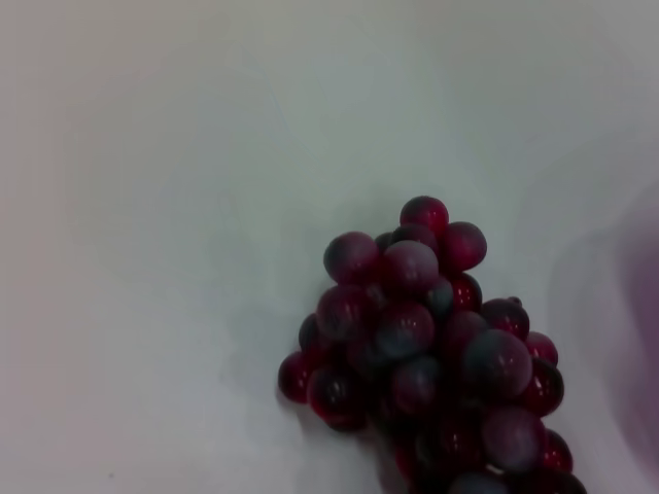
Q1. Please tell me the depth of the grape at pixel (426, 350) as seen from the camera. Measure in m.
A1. ~0.192 metres

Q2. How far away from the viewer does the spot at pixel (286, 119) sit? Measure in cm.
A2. ~28.6 centimetres

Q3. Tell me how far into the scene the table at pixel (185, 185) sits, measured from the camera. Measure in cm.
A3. ~26.6 centimetres

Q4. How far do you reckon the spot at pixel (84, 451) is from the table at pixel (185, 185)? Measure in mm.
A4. ~111 millimetres

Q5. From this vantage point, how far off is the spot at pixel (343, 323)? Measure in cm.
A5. ~19.4 centimetres

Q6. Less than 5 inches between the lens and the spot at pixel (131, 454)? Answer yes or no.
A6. No

